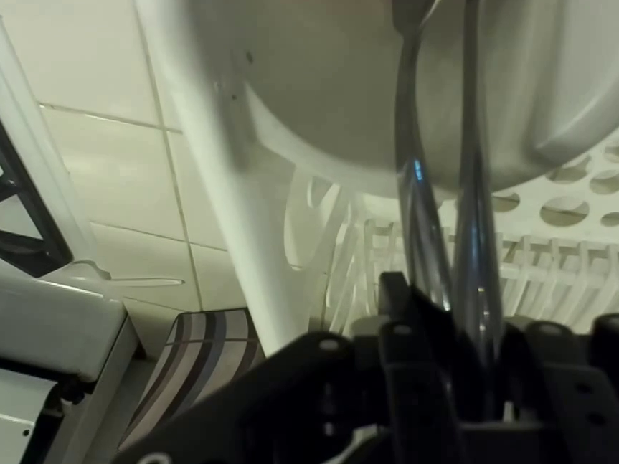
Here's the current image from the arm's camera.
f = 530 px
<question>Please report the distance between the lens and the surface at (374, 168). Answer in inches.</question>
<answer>Roughly 6.4 in.</answer>
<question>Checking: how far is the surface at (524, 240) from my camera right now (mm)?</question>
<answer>Maybe 308 mm.</answer>
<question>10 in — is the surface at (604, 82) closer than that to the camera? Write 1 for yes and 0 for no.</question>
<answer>1</answer>
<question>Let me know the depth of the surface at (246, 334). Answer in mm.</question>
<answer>443 mm.</answer>
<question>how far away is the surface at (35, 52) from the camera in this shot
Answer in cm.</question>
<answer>I'd estimate 30.5 cm.</answer>
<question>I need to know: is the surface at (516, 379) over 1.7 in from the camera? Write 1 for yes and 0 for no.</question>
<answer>1</answer>
